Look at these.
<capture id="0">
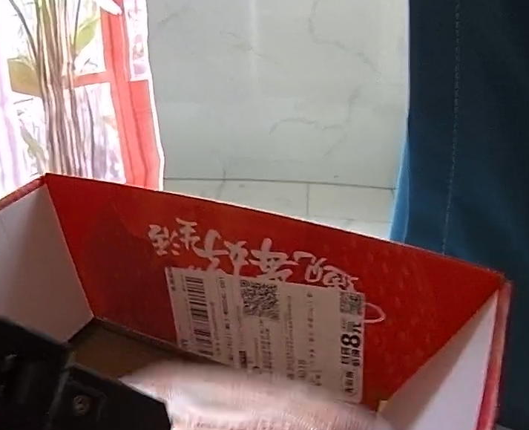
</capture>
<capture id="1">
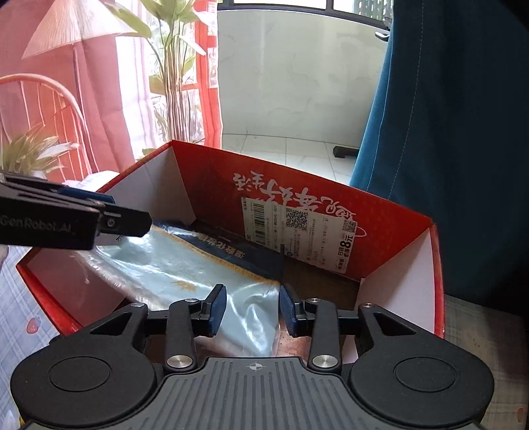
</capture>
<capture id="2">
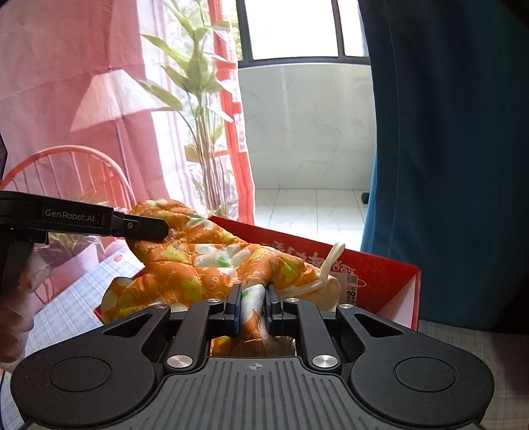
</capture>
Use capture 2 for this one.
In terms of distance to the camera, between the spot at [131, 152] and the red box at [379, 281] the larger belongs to the spot at [131, 152].
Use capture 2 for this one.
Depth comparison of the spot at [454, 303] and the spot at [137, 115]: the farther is the spot at [137, 115].
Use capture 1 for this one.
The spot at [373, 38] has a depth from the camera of 115.2 cm.
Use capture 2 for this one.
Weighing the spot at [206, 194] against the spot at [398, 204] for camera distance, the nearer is the spot at [398, 204].
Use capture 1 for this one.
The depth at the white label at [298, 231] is 26.9 cm.
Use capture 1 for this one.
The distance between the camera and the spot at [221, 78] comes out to 156.1 cm.
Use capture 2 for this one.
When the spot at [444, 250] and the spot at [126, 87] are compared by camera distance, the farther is the spot at [126, 87].
